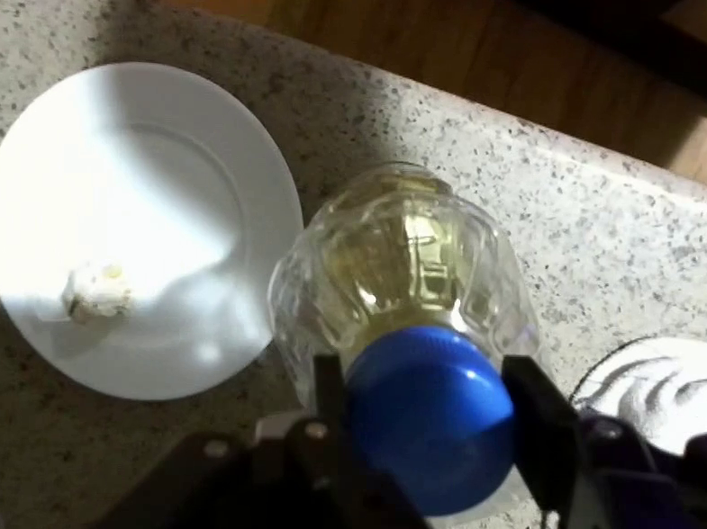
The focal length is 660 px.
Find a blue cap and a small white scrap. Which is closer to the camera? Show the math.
Blue cap: pixel (428, 401), depth: about 15.0 cm
Small white scrap: pixel (96, 293), depth: about 43.6 cm
Compare the depths: 15.0 < 43.6
Answer: blue cap
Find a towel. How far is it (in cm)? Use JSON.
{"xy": [688, 388], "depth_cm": 38.7}
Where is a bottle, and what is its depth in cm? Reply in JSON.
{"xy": [400, 298], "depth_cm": 19.6}
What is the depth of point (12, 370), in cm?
49.0
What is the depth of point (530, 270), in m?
0.42
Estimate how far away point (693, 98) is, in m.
1.15
